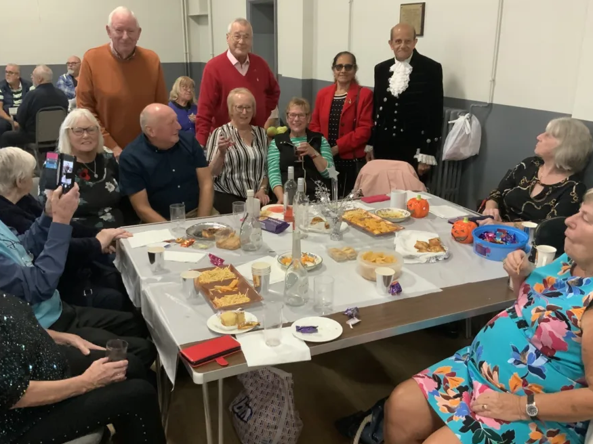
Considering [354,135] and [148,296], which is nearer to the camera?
[148,296]

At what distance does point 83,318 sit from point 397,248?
1.32 m

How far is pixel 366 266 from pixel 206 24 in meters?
7.10

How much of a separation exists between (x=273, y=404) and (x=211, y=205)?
4.44 ft

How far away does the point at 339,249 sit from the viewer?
82.9 inches

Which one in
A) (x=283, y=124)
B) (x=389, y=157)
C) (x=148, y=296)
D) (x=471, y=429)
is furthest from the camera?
(x=283, y=124)

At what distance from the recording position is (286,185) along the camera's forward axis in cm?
273

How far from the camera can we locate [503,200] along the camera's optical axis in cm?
280

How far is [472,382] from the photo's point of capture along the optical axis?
1621 mm

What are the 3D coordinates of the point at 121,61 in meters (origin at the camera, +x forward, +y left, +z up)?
(3.23, 1.09, 1.00)

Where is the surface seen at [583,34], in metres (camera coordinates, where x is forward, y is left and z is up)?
(2.76, -1.52, 1.00)

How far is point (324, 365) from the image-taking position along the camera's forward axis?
2623 millimetres

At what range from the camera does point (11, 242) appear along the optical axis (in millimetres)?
1910

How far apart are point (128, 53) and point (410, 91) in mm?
1889

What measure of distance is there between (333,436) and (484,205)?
1.50 m

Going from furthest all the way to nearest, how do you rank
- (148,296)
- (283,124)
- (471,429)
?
1. (283,124)
2. (148,296)
3. (471,429)

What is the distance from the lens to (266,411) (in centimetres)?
203

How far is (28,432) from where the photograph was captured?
1435mm

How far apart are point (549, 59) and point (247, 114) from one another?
6.02 feet

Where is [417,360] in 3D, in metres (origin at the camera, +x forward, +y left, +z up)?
(2.70, -0.63, -0.71)

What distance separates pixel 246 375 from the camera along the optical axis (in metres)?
2.04

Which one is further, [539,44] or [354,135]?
[354,135]

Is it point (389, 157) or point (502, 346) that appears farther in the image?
point (389, 157)
